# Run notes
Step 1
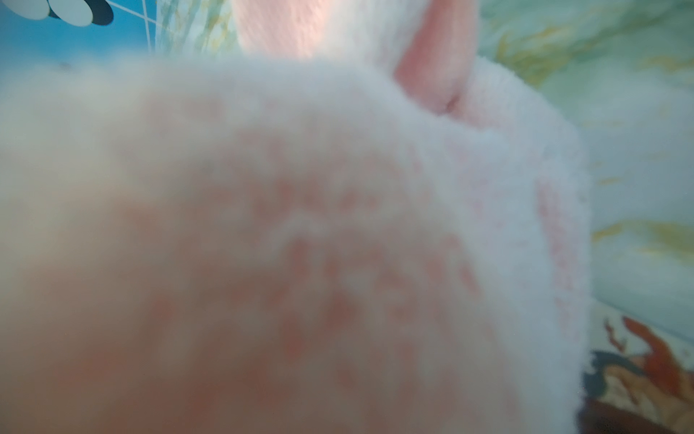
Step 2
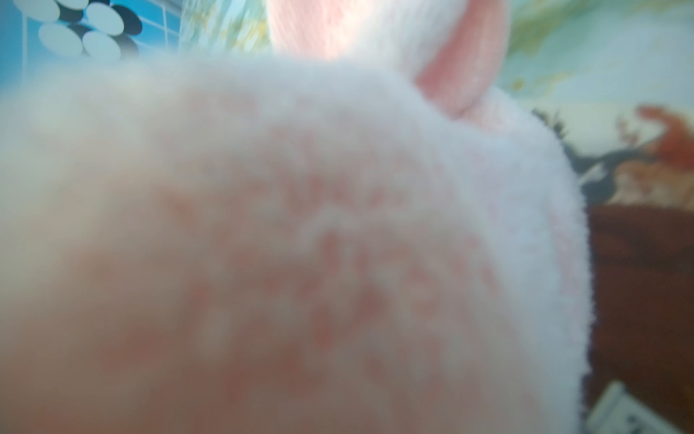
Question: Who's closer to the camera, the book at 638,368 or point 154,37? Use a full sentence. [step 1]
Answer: Of the book at 638,368 and point 154,37, the lower depth value goes to the book at 638,368.

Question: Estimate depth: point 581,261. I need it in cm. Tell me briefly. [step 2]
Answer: The camera's distance to point 581,261 comes out to 6.9 cm.

